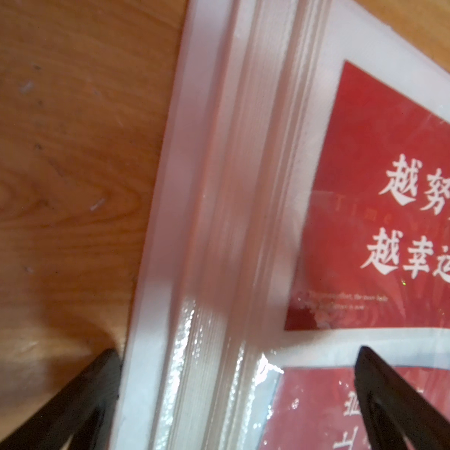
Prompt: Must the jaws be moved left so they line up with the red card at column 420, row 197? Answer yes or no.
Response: No.

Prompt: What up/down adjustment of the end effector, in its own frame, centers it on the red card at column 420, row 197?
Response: 4.2 cm up.

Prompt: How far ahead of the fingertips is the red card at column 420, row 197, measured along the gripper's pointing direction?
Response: 5.1 cm.

